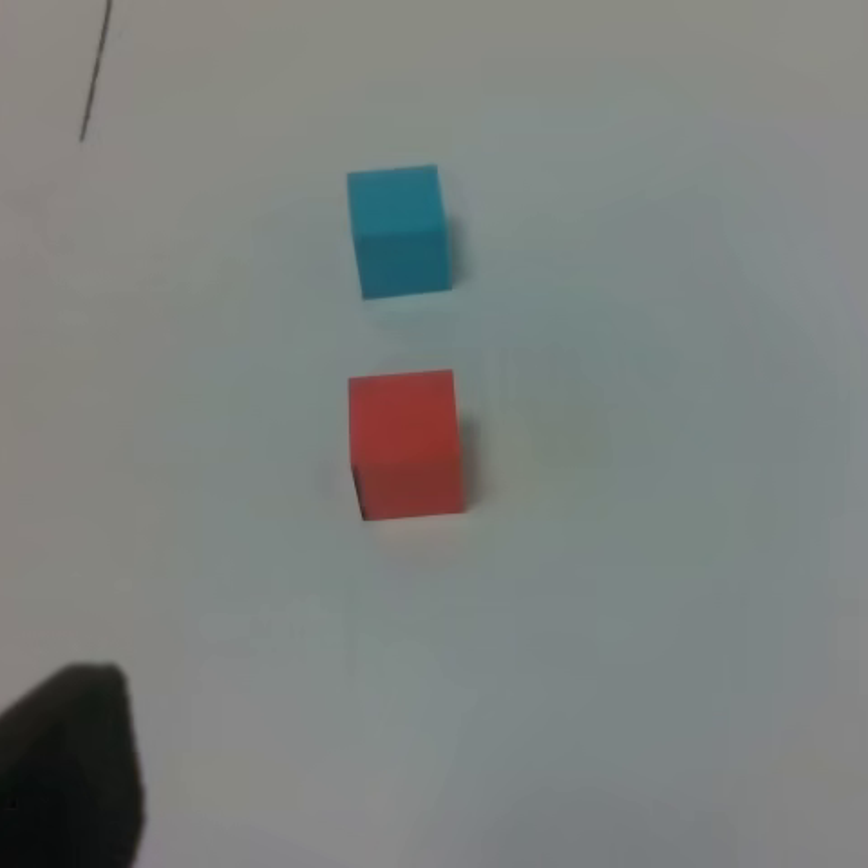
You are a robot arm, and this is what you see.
- does the gripper need to shift left to line up with the cyan-blue cube at [398, 228]
(Y/N)
- Y
- How far laterally do the gripper fingers have to travel to be aligned with the red cube at [404, 443]? Measure in m. No need to be exact. Reply in plain English.
- It comes to 0.03 metres to the left.
- How far must you still advance to be level with the cyan-blue cube at [398, 228]? Measure in m. No need to be exact. Reply in plain English.
- 0.36 metres forward.
